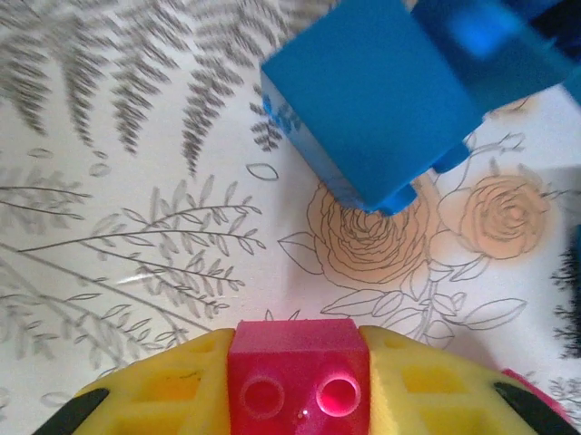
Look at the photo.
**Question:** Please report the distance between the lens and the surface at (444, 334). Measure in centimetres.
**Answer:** 10.9 centimetres.

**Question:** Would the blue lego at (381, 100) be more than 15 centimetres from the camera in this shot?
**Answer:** No.

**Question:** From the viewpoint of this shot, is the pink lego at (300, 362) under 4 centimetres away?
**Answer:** No.

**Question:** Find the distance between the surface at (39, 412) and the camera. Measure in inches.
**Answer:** 4.0 inches.

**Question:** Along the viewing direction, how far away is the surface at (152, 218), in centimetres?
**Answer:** 10.2 centimetres.

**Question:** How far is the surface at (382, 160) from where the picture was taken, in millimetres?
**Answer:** 73 millimetres.

